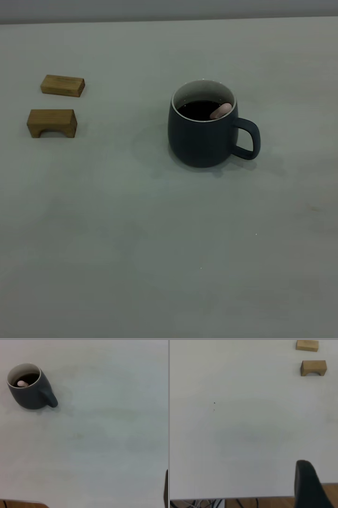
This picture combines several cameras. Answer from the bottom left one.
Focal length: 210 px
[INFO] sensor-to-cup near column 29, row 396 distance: 51.6 cm
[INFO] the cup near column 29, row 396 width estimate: 9.3 cm
